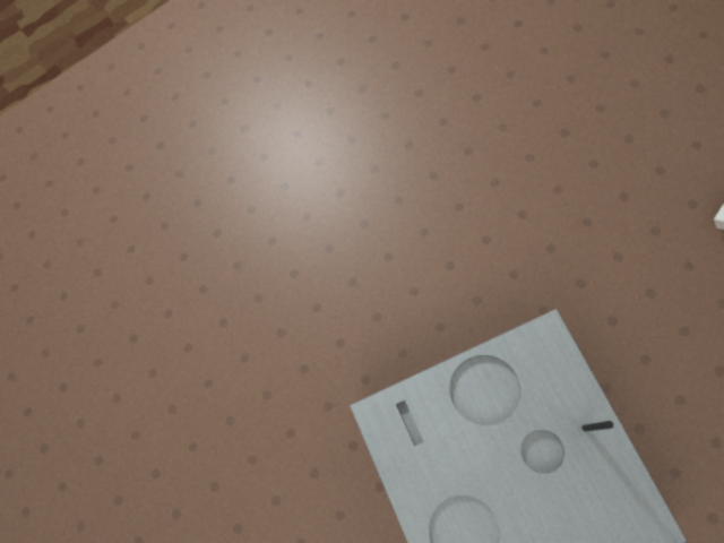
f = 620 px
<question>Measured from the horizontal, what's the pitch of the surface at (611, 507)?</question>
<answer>about 0 deg</answer>
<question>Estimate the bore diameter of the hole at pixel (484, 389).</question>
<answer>about 1.8 in</answer>
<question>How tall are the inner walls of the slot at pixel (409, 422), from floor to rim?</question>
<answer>about 0.3 in</answer>
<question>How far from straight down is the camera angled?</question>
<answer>about 18 deg</answer>
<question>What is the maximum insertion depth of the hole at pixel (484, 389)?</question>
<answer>about 0.2 in</answer>
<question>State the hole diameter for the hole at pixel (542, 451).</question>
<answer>about 1.1 in</answer>
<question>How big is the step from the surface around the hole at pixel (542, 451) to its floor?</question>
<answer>about 0.3 in</answer>
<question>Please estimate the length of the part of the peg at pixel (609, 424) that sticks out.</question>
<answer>about 2.7 in</answer>
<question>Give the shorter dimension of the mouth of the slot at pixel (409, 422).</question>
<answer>about 0.3 in</answer>
